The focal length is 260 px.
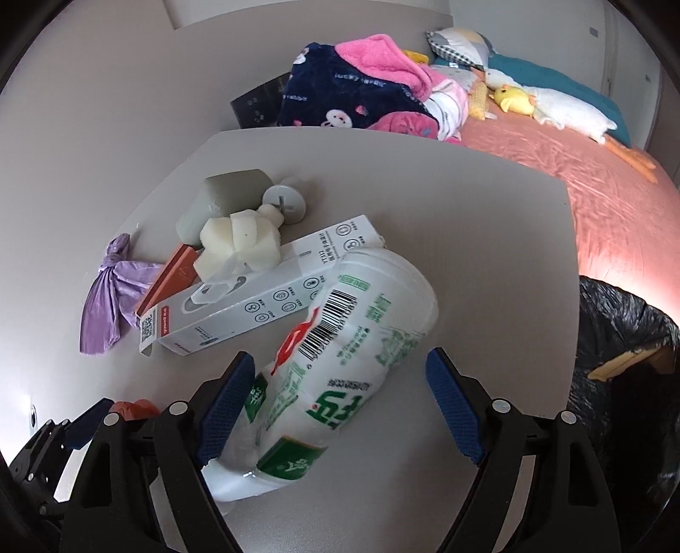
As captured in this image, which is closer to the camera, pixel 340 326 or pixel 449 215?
pixel 340 326

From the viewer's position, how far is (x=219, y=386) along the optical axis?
0.084 metres

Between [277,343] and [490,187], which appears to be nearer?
[277,343]

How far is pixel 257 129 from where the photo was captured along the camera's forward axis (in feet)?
1.045

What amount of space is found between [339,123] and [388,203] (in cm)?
27.6

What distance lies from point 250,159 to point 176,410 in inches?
10.91

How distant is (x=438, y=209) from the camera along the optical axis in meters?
0.172

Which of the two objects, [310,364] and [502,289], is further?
[502,289]

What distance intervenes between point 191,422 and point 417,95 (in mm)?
492

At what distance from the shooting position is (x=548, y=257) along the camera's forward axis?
136mm

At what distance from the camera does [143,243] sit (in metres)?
0.227

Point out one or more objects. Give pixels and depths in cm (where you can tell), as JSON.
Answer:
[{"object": "bottle", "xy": [340, 340], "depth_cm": 9.0}, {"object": "bed", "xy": [603, 221]}]

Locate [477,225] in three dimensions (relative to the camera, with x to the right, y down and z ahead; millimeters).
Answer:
(94, -42, 159)

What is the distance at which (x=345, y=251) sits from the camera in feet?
0.430

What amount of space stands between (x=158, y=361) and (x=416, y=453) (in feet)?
0.566

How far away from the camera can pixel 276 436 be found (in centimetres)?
8.1

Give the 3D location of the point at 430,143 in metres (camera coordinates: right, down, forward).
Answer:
(0.089, -0.140, 0.219)

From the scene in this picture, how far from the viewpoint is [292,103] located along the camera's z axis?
386 millimetres
